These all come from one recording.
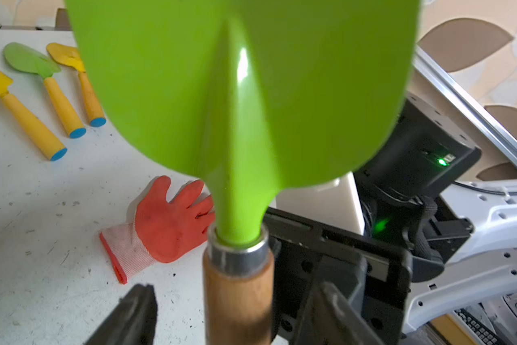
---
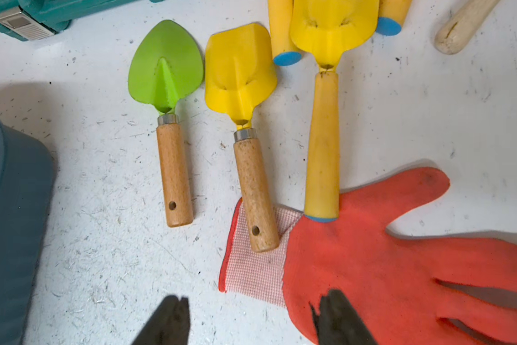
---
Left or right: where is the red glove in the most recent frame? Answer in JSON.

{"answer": "right"}

